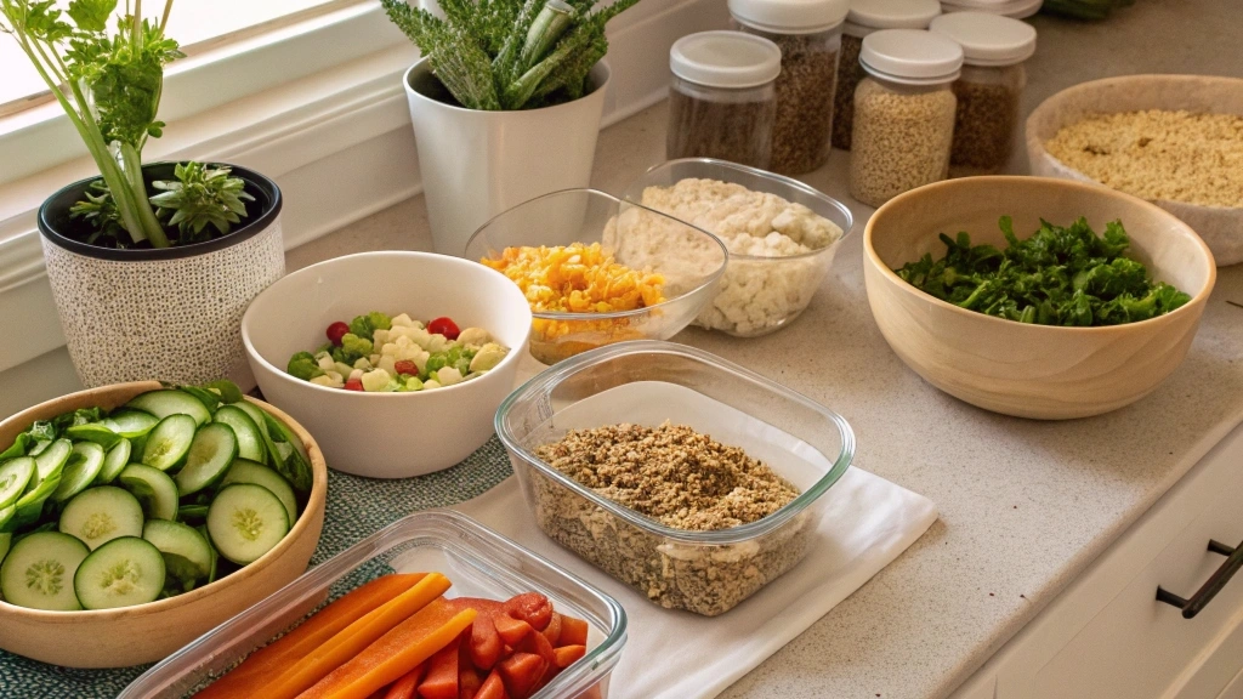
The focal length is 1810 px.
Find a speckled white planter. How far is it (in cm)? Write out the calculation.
Pixel: (160, 293)
Edges: (61, 312), (282, 270)
Size in pixels = sqrt((282 - 61)^2 + (312 - 270)^2) = 225 px
Physical size: about 13.3 cm
Distance = focal length * physical size / size in pixels = 1810 * 13.3 / 225 = 107.0 cm
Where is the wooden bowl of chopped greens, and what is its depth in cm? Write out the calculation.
Pixel: (1036, 291)
Edges: (864, 271), (1202, 311)
Size in pixels = sqrt((1202 - 864)^2 + (311 - 271)^2) = 340 px
Physical size: about 22.6 cm
Distance = focal length * physical size / size in pixels = 1810 * 22.6 / 340 = 120.3 cm
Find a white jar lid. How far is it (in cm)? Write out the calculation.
Pixel: (725, 58)
Edges: (669, 56), (779, 62)
Size in pixels = sqrt((779 - 669)^2 + (62 - 56)^2) = 110 px
Physical size: about 8.4 cm
Distance = focal length * physical size / size in pixels = 1810 * 8.4 / 110 = 138.2 cm
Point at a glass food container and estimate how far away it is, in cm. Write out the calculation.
Pixel: (705, 410)
Edges: (497, 418), (822, 507)
Size in pixels = sqrt((822 - 497)^2 + (507 - 418)^2) = 337 px
Physical size: about 20.3 cm
Distance = focal length * physical size / size in pixels = 1810 * 20.3 / 337 = 109.0 cm
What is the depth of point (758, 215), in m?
1.286
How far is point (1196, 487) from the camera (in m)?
1.177
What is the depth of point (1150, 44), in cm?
174.2
